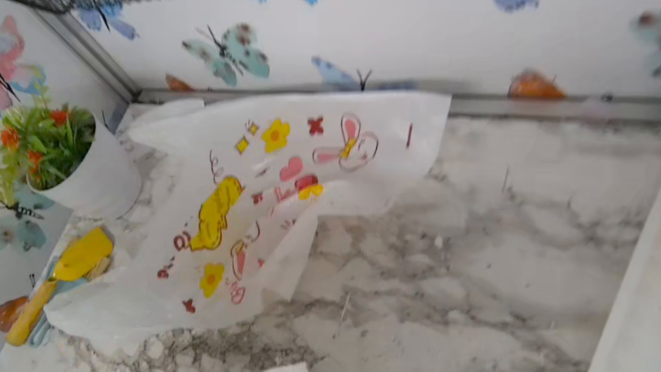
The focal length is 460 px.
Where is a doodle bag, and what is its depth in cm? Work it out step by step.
Location: (286, 160)
Edge pixels: (243, 99), (253, 316)
Apparent size = √((253 − 243)² + (316 − 99)²) = 217 px
Actual size ≈ 26.7 cm
Depth = focal length × actual size / apparent size = 460 × 26.7 / 217 = 56.6 cm
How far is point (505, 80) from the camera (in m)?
0.49
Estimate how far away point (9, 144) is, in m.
0.54
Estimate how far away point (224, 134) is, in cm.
59.2
